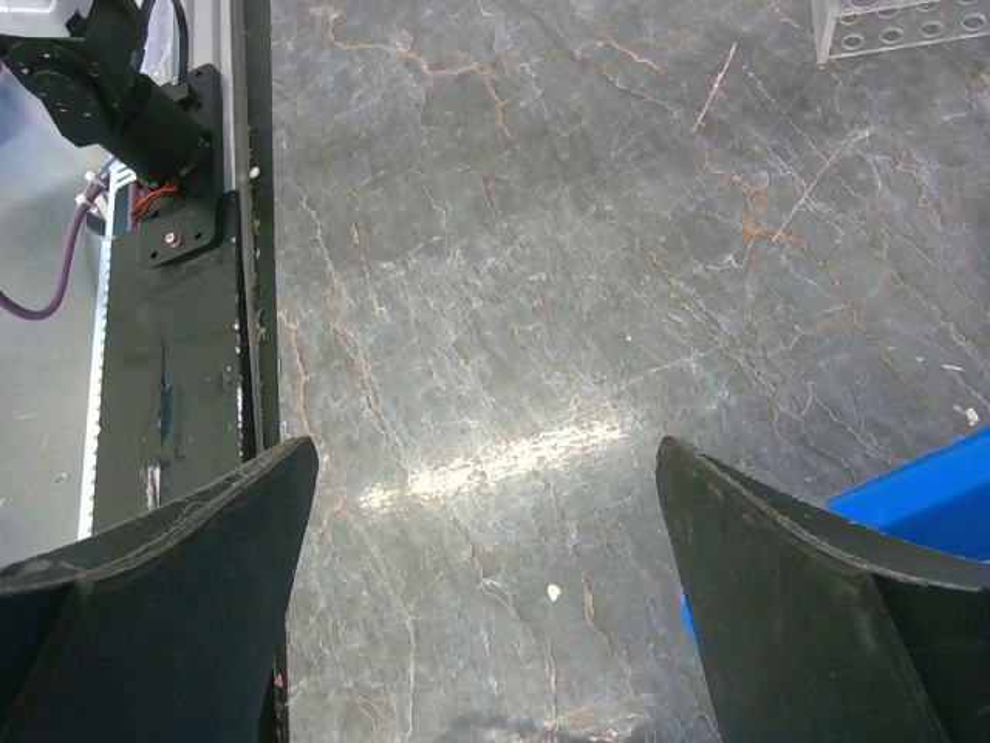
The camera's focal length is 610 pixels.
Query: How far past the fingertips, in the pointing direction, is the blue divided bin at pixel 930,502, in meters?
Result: Approx. 0.009 meters.
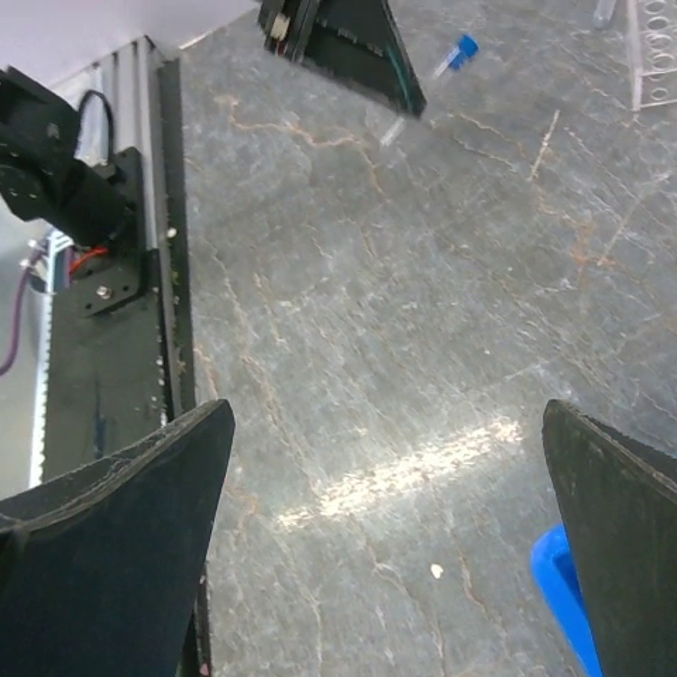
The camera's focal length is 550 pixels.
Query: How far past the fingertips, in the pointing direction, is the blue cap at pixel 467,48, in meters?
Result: Approx. 0.426 meters.
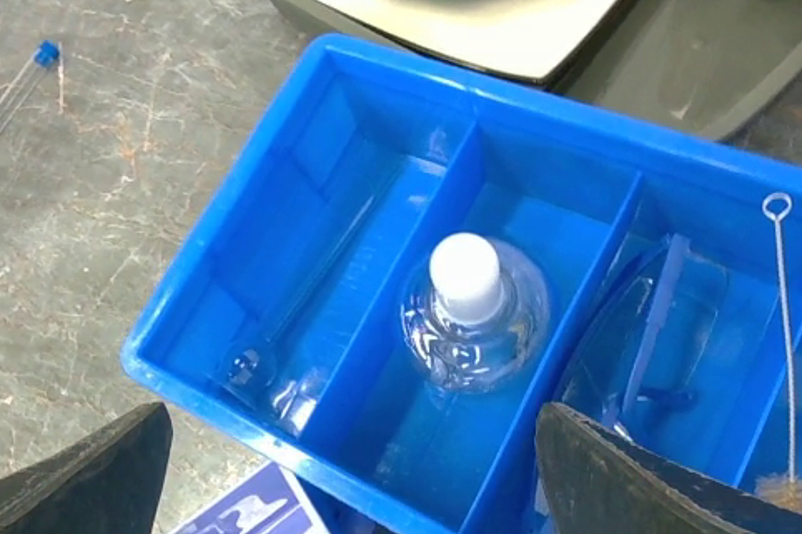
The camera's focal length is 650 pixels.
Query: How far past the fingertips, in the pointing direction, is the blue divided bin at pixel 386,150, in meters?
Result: Approx. 0.256 meters.
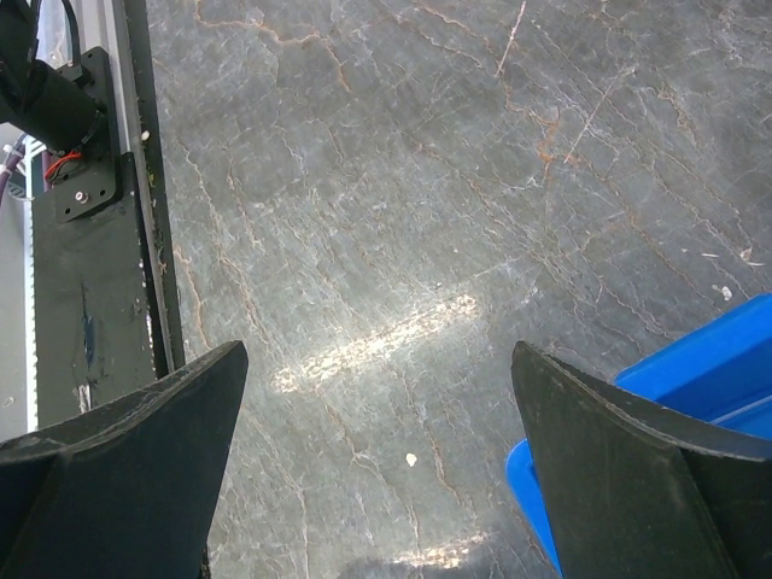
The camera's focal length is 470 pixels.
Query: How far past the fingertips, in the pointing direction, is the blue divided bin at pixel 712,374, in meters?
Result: Approx. 0.013 meters.
